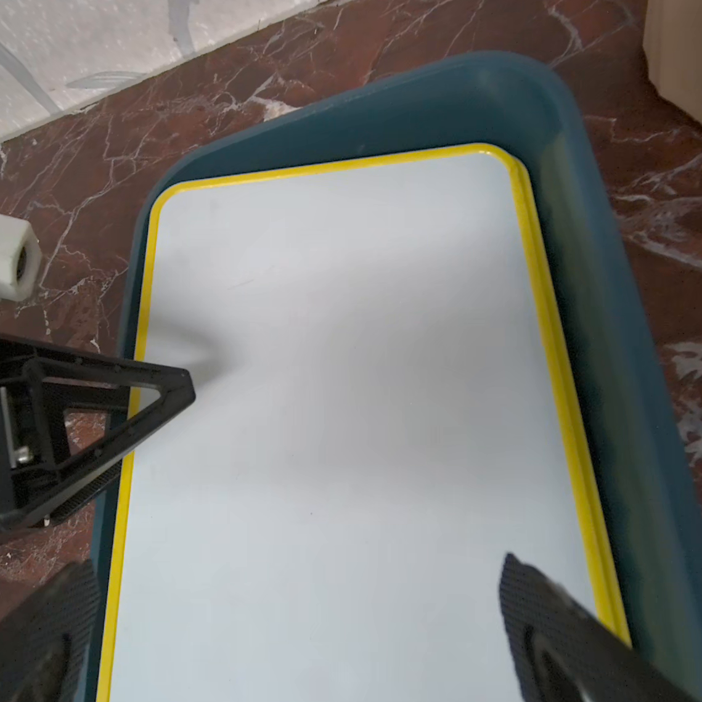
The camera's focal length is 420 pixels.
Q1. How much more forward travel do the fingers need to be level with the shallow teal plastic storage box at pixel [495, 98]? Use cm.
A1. 18.6

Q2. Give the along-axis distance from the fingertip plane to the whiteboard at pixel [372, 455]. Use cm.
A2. 9.9

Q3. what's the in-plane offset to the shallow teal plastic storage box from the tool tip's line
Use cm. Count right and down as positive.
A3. (10.3, -9.8)

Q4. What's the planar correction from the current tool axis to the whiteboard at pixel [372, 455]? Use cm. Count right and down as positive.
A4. (3.7, 5.1)

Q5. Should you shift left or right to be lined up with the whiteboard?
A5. right

